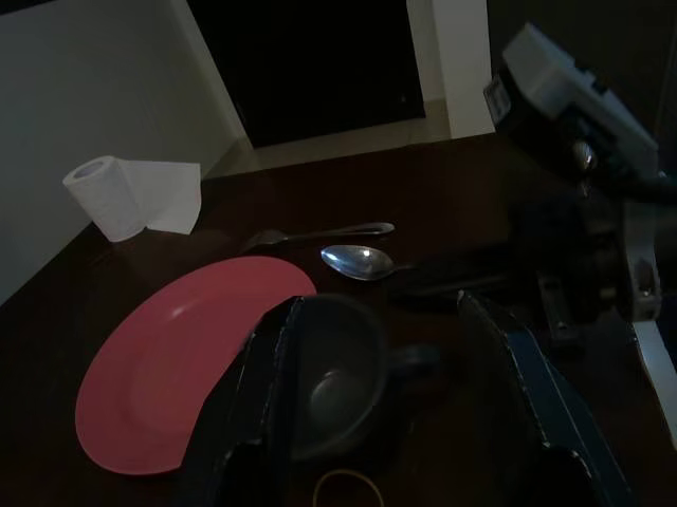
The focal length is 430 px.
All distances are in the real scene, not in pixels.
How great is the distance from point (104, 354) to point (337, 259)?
0.732ft

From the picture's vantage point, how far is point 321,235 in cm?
45.3

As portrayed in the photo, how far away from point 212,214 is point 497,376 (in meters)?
0.537

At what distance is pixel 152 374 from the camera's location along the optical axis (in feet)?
1.194

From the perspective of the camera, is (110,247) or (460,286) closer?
(460,286)

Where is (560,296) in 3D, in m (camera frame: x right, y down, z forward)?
(0.097, 0.018, 0.197)

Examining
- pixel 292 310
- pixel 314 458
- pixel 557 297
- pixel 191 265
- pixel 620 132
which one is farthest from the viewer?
pixel 191 265

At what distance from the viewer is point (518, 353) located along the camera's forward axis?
8.0 centimetres

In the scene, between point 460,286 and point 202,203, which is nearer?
point 460,286

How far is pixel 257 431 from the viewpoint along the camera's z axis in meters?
0.067

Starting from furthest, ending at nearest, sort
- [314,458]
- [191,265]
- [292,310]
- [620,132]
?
[191,265], [314,458], [620,132], [292,310]

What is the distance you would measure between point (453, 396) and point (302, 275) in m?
0.181

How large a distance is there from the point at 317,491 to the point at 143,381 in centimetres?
19.0

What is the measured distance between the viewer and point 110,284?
1.664 ft

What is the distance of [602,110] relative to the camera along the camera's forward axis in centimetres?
15.2

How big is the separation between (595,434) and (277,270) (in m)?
0.355

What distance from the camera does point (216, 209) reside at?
0.583 metres

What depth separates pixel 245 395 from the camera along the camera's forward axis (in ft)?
0.240

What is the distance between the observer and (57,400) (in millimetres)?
375

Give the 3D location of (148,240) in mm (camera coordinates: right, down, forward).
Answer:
(-257, -20, 569)

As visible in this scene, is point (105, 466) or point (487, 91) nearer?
point (487, 91)

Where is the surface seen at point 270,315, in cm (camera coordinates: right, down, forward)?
(-1.7, 1.3, 9.8)

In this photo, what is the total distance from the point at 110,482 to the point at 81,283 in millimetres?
309
